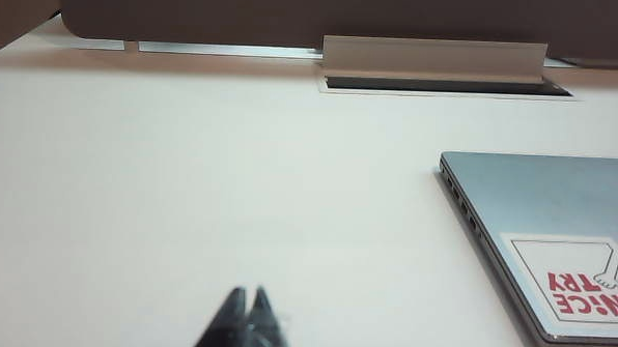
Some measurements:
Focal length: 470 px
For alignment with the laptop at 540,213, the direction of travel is right.
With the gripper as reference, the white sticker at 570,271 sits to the right.
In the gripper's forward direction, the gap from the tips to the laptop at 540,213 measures 0.244 meters.
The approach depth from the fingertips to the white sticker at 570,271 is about 0.176 meters.
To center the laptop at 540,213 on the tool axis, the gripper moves 0.212 meters right and 0.182 meters down.
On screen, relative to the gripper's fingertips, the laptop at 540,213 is higher.
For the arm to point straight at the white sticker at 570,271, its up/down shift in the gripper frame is 0.177 meters down.
